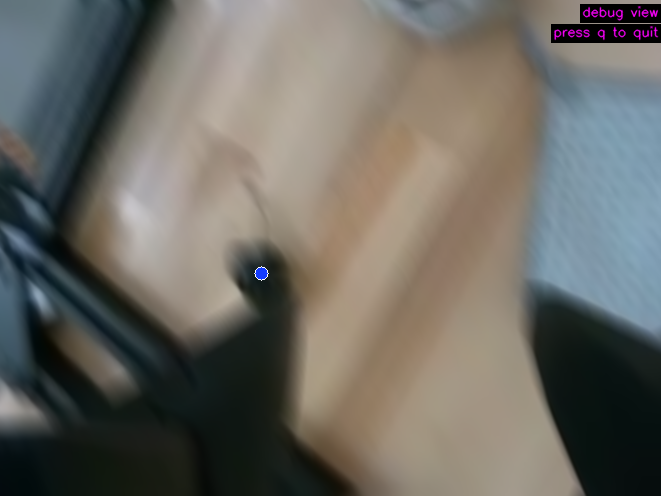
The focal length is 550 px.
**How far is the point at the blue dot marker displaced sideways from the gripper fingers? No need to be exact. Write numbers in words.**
left six centimetres

